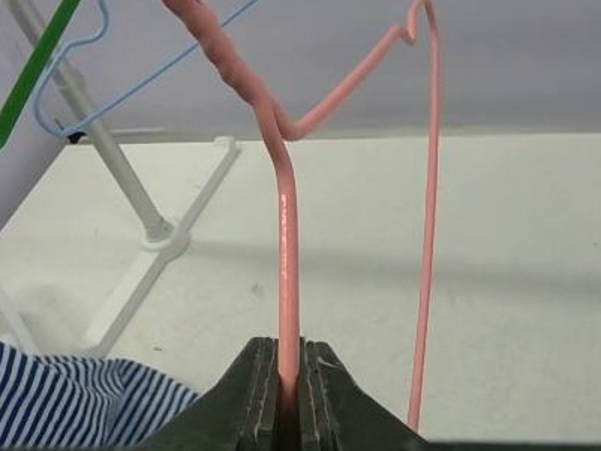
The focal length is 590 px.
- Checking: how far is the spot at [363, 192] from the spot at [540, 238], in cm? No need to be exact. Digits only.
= 22
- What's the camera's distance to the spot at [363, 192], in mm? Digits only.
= 728
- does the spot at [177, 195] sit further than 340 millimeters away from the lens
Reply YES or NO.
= YES
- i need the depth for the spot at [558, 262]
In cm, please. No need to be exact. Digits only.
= 58
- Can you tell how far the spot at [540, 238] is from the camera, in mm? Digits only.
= 604
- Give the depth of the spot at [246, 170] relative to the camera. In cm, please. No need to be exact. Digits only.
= 83
